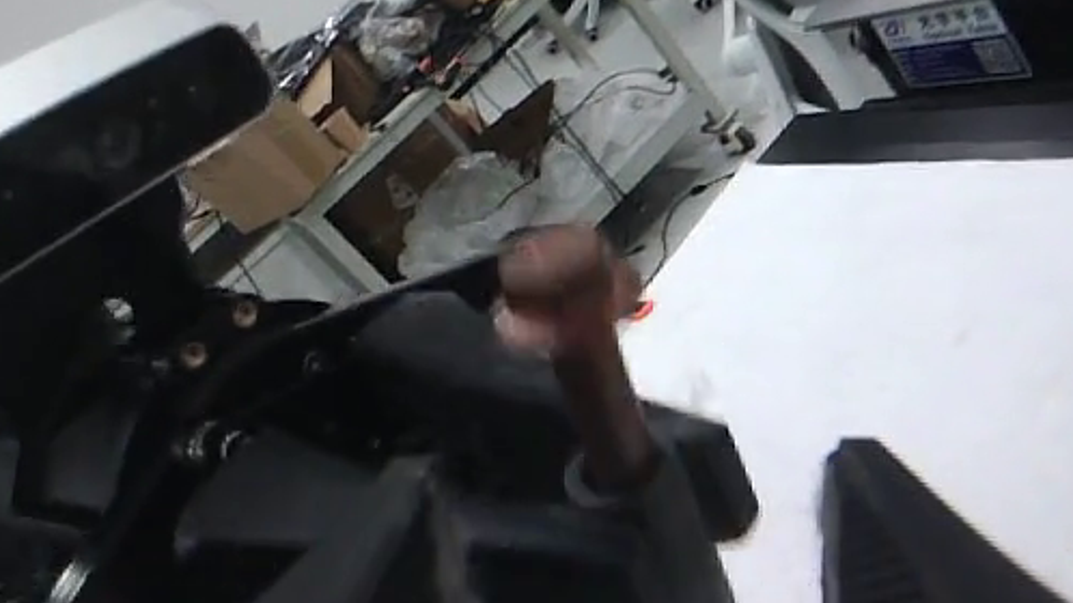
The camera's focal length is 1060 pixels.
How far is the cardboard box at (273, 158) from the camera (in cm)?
216.1
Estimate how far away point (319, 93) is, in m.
2.294
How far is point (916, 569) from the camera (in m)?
0.092
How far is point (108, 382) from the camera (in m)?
0.226
